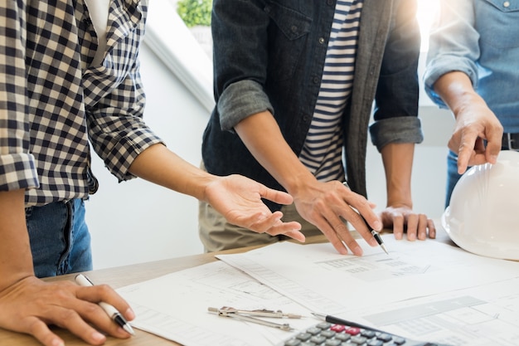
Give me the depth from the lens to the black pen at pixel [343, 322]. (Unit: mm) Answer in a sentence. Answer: The range from the camera to the black pen at pixel [343, 322] is 1380 mm.
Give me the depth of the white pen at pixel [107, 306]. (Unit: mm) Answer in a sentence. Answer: The range from the camera to the white pen at pixel [107, 306] is 1353 mm.
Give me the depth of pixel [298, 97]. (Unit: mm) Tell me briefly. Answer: The range from the camera to pixel [298, 97] is 2055 mm.
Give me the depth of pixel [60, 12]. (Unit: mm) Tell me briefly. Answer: The range from the camera to pixel [60, 12] is 1543 mm.
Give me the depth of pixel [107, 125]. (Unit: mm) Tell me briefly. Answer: The range from the camera to pixel [107, 125] is 1714 mm.
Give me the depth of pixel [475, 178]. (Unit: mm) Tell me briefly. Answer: The range from the camera to pixel [475, 178] is 1870 mm.
